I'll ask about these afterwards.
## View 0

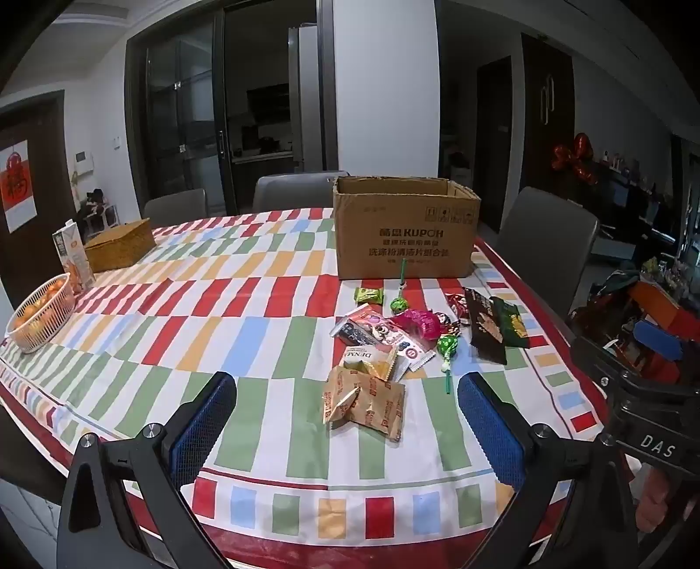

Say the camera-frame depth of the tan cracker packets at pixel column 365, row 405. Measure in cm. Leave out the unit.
22.1

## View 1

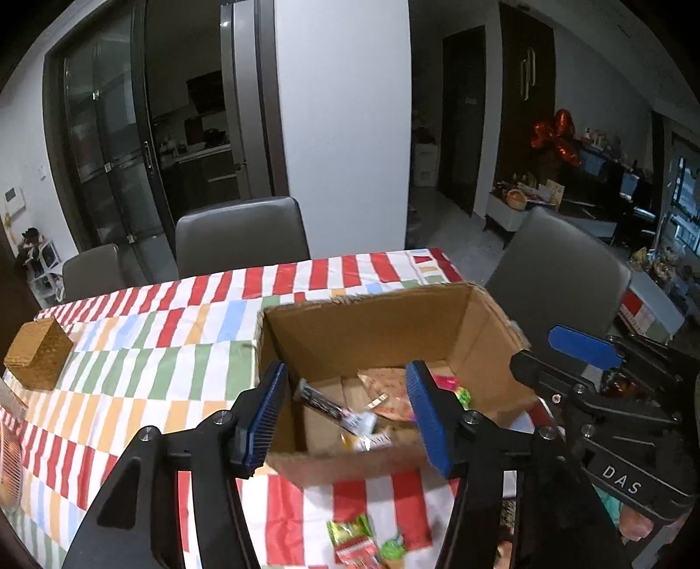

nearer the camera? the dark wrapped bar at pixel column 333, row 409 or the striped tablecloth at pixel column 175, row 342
dark wrapped bar

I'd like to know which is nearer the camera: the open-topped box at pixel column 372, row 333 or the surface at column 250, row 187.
open-topped box at pixel column 372, row 333

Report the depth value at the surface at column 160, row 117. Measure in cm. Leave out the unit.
226.9

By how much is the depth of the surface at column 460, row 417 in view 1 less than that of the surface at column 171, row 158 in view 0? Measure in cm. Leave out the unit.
137.2

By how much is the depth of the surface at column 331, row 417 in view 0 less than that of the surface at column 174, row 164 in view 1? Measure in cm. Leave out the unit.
228.3

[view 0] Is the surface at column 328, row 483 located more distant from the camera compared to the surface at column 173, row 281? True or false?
False.

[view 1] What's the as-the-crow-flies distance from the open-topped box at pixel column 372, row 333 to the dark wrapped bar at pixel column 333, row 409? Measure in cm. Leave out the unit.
10.2

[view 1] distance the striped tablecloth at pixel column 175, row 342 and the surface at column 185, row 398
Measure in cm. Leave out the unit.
13.2

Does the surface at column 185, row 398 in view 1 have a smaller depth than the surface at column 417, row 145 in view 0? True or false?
True.

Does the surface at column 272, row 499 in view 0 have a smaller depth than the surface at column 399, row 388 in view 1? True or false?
True.

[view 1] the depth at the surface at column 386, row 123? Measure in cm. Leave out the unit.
103.4

